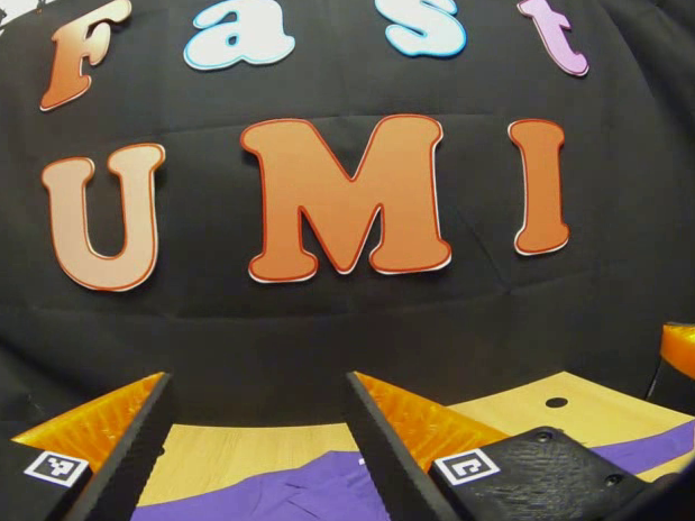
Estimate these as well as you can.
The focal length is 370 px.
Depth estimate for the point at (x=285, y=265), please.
Around 26.1 in
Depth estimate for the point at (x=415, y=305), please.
Around 28.6 in
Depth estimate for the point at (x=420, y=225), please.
Around 27.2 in
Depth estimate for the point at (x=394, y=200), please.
Around 26.7 in
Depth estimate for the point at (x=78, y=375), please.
Around 25.8 in
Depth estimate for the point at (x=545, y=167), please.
Around 28.4 in
